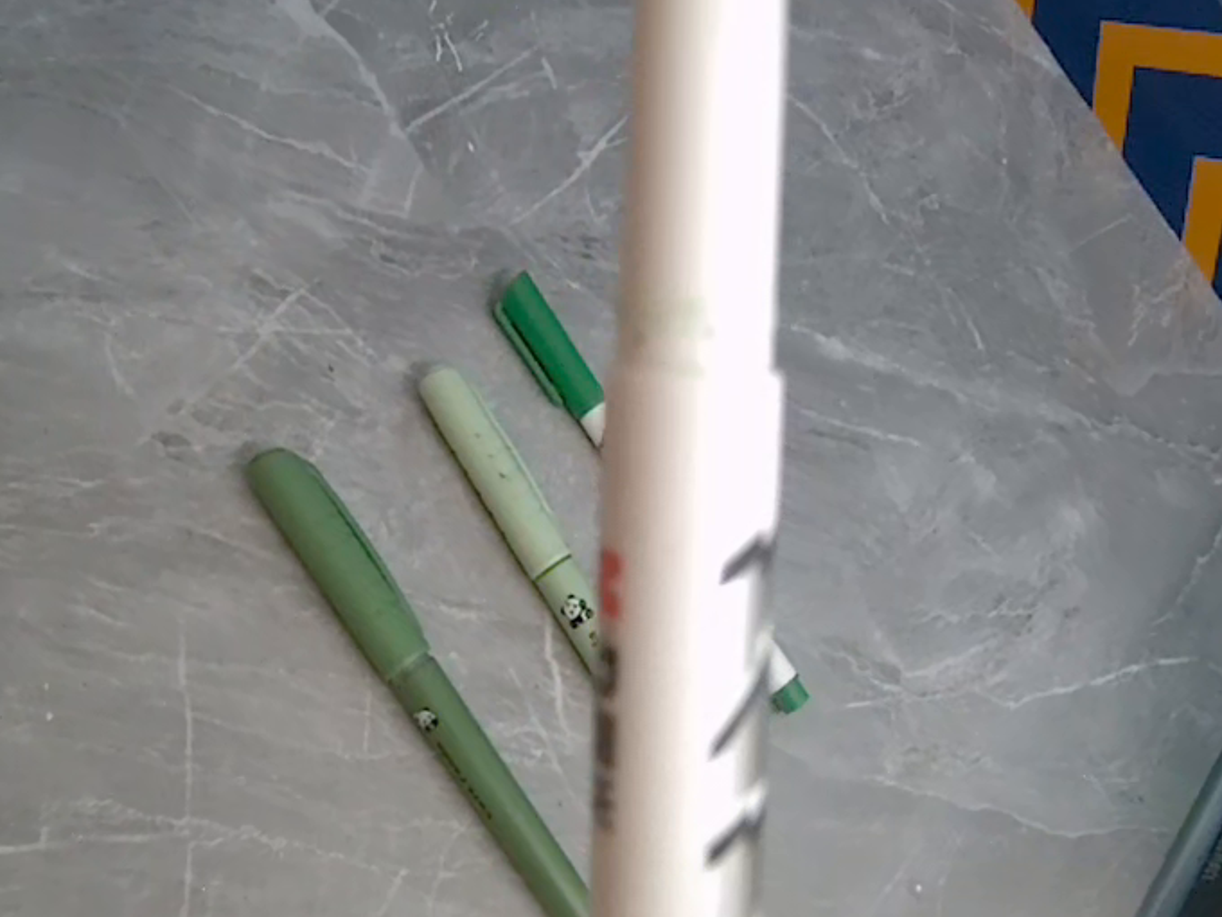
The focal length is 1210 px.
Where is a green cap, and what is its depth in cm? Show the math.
Location: (292, 488)
Edges: (266, 450), (410, 664)
Apparent span = sqrt((410 - 266)^2 + (664 - 450)^2) = 258 px
True span ≈ 5.8 cm
Depth = focal length * true span / apparent span = 1210 * 5.8 / 258 = 27.2 cm
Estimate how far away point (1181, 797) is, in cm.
44.2
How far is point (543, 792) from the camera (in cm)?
30.5
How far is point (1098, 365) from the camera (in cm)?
51.3
